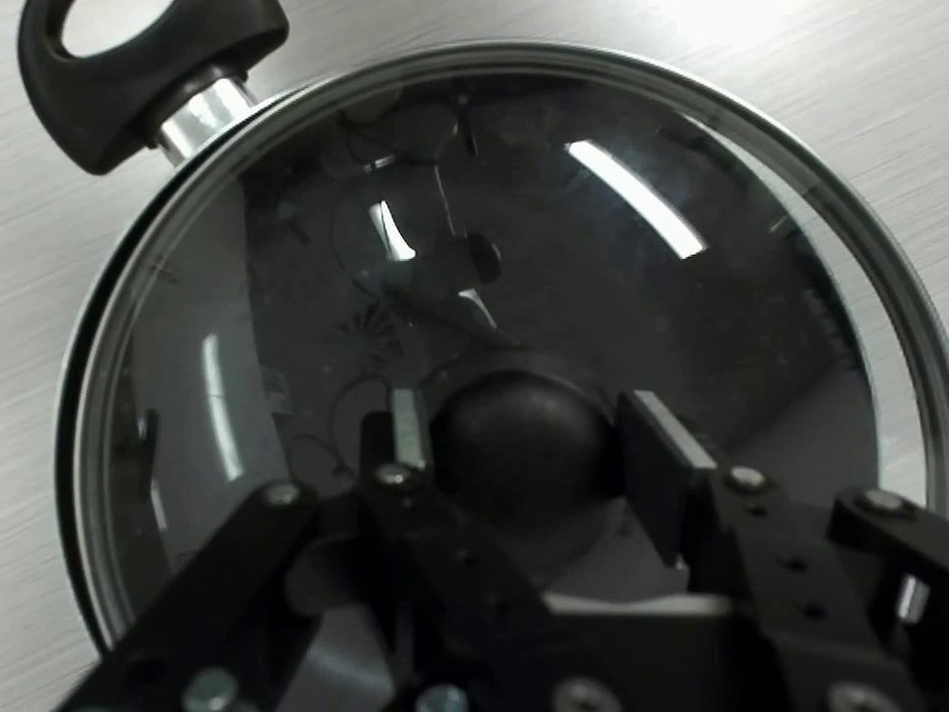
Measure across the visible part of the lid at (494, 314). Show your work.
Real size ≈ 23.7 cm
Edges: (82, 373), (900, 256)
Apparent size = √((900 − 82)² + (373 − 256)²) = 826 px
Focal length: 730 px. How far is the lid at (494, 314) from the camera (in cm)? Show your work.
Distance = focal length × real size ÷ apparent size = 730 × 23.7 ÷ 826 = 20.9 cm
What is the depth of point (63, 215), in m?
0.309
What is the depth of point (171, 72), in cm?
21.6
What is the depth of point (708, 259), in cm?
22.3
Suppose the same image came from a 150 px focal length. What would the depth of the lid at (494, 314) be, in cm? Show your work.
Distance = focal length × real size ÷ apparent size = 150 × 23.7 ÷ 826 = 4.3 cm
